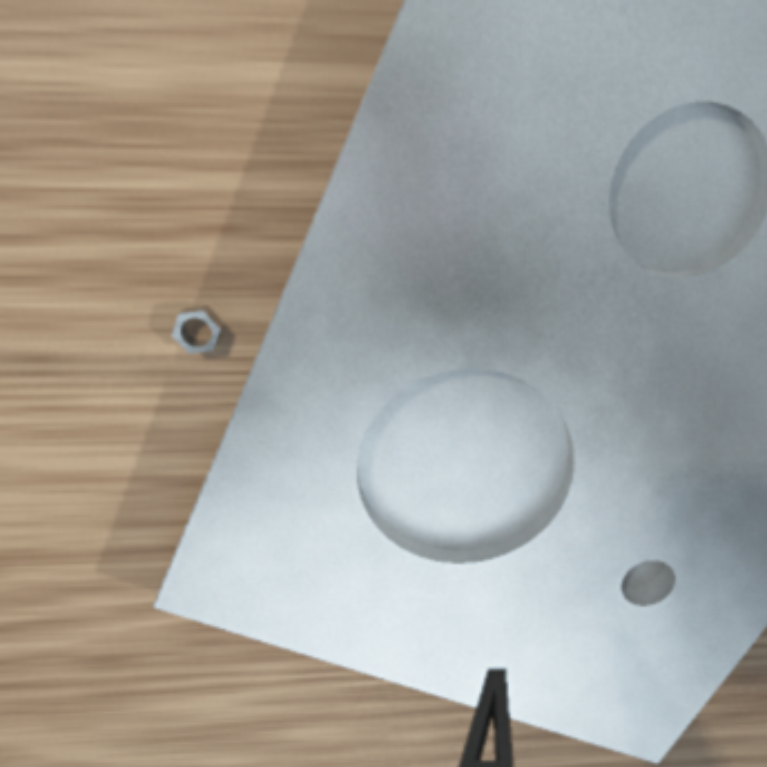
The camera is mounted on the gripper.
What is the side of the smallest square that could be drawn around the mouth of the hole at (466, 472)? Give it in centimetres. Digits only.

5

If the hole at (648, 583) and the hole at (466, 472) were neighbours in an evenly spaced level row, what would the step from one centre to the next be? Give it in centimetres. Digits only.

6

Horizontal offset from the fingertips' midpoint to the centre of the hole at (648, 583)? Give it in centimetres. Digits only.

5

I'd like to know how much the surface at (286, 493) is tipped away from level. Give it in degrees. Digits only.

0

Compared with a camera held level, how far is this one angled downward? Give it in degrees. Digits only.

69

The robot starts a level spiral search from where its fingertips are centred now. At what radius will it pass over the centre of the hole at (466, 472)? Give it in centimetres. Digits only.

3

